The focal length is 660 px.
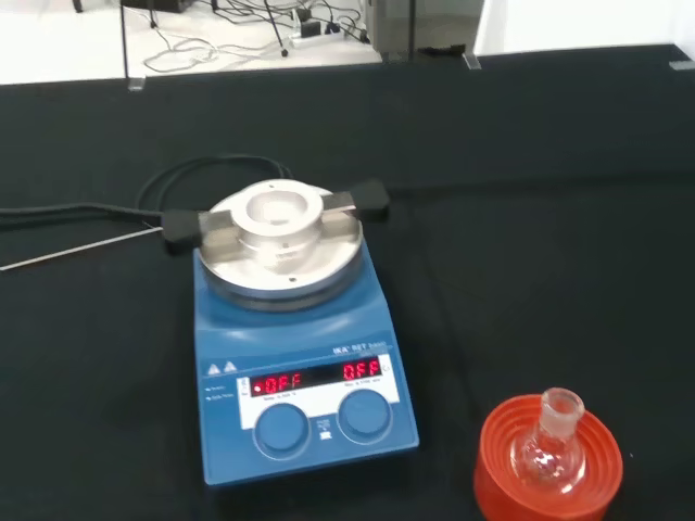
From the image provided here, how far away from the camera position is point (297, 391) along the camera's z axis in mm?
503

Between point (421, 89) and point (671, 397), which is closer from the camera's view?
point (671, 397)

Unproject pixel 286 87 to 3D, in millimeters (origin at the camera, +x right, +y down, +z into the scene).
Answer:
(-92, -250, 953)

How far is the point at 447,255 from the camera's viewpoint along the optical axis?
0.68 m

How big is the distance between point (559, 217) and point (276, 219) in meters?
0.34

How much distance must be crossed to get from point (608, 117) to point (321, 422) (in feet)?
2.03

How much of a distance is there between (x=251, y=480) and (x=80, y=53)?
8.396 feet

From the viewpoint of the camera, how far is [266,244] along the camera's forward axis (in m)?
0.54

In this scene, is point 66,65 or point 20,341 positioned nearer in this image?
point 20,341

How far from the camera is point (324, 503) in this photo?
1.581 feet

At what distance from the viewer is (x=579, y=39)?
4.716 feet

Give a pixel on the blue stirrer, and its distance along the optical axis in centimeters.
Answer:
(304, 375), 51.0 centimeters

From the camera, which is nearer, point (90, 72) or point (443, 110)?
point (443, 110)

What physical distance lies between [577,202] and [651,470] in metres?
0.34

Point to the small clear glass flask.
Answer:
(547, 447)

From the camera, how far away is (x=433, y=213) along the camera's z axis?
735 millimetres

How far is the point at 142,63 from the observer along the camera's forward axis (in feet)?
8.48

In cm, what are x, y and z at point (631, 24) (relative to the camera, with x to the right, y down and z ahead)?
(53.6, -45.4, 128.0)

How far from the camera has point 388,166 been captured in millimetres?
804
